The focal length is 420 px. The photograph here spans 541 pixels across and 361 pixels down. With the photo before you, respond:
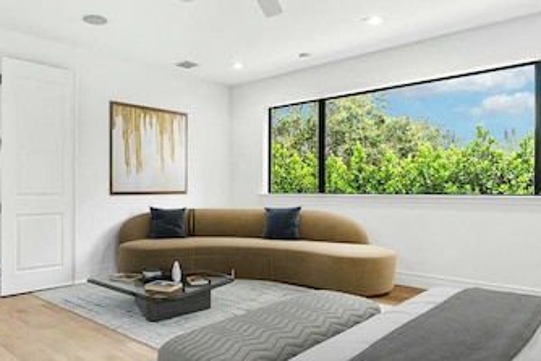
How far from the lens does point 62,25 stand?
13.7 ft

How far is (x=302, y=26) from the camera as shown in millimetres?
4416

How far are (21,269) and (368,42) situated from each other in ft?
14.8

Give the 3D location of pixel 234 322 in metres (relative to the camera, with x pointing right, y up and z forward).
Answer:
(-0.20, -0.75, 2.18)

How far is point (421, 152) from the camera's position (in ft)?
16.8

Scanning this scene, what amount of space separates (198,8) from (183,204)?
300 centimetres

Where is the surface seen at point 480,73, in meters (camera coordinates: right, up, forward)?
(2.19, 1.12, 4.71)

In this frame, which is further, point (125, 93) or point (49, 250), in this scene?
point (125, 93)

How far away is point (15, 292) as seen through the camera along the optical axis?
4102mm

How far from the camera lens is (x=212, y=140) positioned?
21.4 feet

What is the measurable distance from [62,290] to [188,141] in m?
2.70

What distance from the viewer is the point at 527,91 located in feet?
14.6

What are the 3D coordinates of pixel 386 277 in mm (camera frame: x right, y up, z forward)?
(1159, -1000, 4420)

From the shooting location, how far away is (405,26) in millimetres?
4486

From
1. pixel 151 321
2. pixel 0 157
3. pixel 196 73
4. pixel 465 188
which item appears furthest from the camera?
pixel 196 73

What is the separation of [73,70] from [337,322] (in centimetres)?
414

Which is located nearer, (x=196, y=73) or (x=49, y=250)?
(x=49, y=250)

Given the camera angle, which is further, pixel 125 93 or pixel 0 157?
pixel 125 93

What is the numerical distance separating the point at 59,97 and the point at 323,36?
2993mm

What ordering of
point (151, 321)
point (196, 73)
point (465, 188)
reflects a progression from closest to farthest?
point (151, 321) < point (465, 188) < point (196, 73)

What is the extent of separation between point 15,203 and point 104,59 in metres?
2.06

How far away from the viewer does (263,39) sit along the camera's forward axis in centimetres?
475

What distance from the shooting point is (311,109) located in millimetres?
6063
